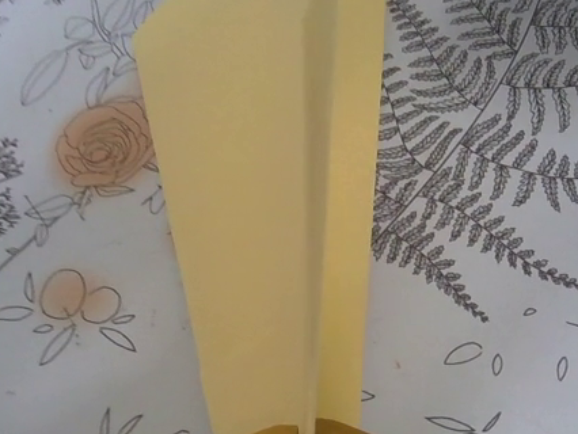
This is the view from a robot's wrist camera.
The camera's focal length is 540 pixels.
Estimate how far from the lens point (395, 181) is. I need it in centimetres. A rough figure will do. approx. 14 cm
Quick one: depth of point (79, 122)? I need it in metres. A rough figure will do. approx. 0.15 m
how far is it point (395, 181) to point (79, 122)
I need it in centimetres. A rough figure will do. approx. 9 cm
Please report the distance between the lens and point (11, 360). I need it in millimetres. approx. 124 mm
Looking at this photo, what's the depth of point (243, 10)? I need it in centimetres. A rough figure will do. approx. 16 cm
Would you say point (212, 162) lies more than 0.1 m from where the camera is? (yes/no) yes
